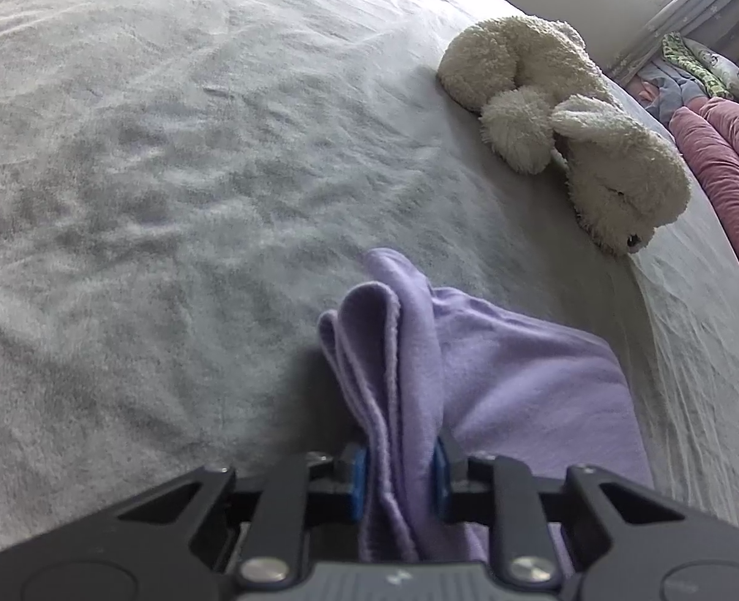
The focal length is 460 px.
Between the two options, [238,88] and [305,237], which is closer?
[305,237]

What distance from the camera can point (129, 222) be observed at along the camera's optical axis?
170mm

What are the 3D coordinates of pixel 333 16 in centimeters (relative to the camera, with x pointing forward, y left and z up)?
(39.6, 3.9, 28.5)

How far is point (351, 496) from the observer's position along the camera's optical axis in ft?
0.33

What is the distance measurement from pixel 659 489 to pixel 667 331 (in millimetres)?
184

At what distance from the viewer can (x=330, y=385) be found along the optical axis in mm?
170

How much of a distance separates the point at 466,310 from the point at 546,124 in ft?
0.80

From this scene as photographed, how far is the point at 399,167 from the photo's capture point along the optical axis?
0.912 ft

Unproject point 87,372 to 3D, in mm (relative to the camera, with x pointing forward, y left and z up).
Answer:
(129, 93, -22)

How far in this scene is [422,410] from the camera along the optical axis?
13.4 cm

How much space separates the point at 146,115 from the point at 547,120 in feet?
1.00

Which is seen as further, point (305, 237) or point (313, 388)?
point (305, 237)

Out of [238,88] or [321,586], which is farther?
[238,88]

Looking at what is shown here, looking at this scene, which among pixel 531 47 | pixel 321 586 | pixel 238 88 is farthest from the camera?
pixel 531 47

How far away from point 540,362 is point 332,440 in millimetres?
105

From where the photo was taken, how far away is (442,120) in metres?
0.35

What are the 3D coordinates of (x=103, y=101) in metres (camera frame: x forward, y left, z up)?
(0.200, 0.144, 0.109)

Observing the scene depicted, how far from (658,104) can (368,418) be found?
1943mm

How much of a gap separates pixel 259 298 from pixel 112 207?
0.08m

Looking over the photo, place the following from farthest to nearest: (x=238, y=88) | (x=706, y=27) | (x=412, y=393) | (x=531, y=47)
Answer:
(x=706, y=27) > (x=531, y=47) > (x=238, y=88) > (x=412, y=393)

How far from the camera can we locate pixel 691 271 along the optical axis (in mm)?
495

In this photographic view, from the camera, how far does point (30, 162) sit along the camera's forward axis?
16.1 cm

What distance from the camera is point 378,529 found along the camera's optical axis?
115mm
